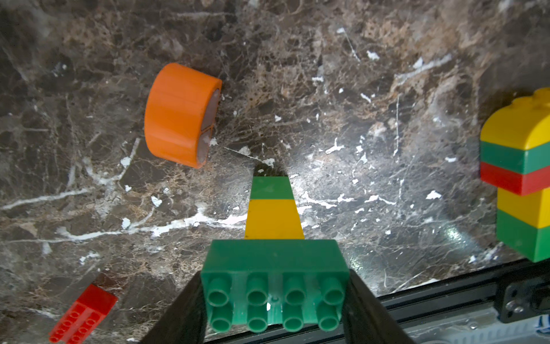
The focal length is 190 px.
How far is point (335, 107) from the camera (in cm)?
15.1
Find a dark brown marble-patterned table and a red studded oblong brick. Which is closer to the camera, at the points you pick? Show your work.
Dark brown marble-patterned table: at (357, 89), depth ≈ 14.7 cm
Red studded oblong brick: at (82, 312), depth ≈ 19.1 cm
Comparison: 14.7 < 19.1
Closer: dark brown marble-patterned table
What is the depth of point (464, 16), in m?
0.133
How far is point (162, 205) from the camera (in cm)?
17.5
